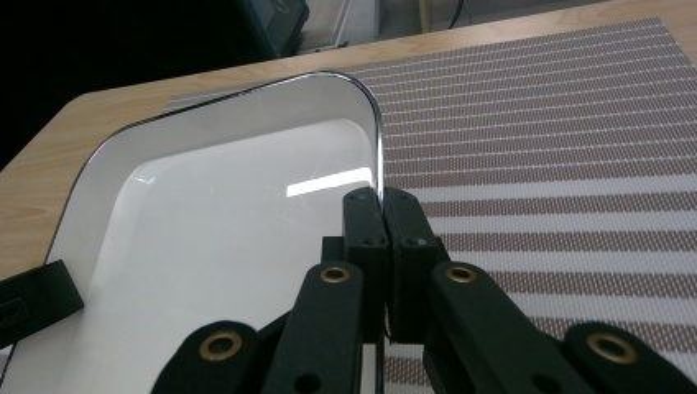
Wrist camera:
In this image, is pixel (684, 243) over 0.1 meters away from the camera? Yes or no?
yes
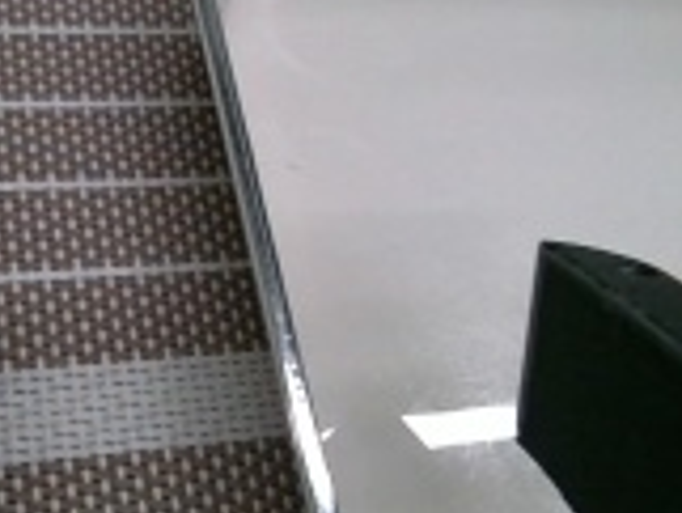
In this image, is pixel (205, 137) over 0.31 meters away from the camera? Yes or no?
no
